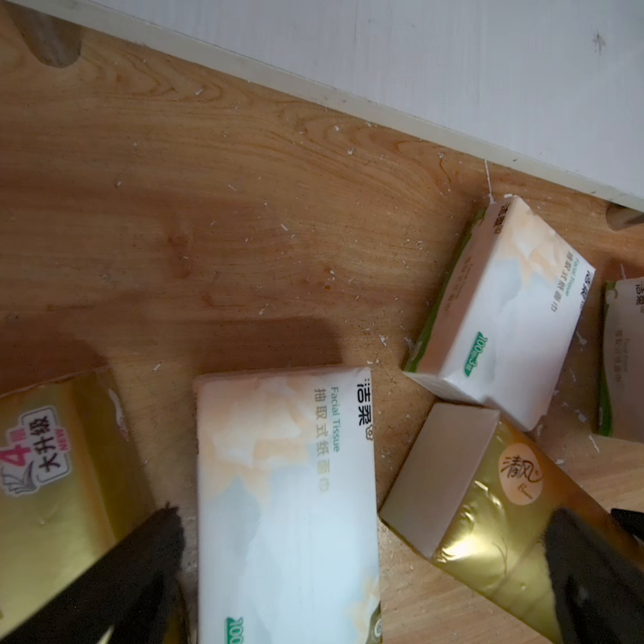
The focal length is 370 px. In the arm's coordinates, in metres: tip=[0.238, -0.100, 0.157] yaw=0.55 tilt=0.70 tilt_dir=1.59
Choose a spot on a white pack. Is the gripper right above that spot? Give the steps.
White pack: pixel (283, 500)
Spot straight below the gripper: (285, 453)
Error right in the image ≈ -0.001 m
Error up in the image ≈ -0.021 m
Image right, in the arm's axes = (cos(yaw), sin(yaw)) = (cos(0.55), sin(0.55)) = (0.853, 0.523)
Image up, in the arm's axes = (-sin(yaw), cos(yaw)) = (-0.523, 0.853)
Move = error right × image right + error up × image up = -0.001 × (0.853, 0.523) + (-0.021) × (-0.523, 0.853) = (0.010, -0.018) m
Goal = tip + move = (0.238, -0.100) + (0.010, -0.018) = (0.248, -0.118) m
Length of the move = √(0.010² + (-0.018)²) = 0.021 m
Lined up (within 0.02 m)? 0.021 ≥ 0.02, so no
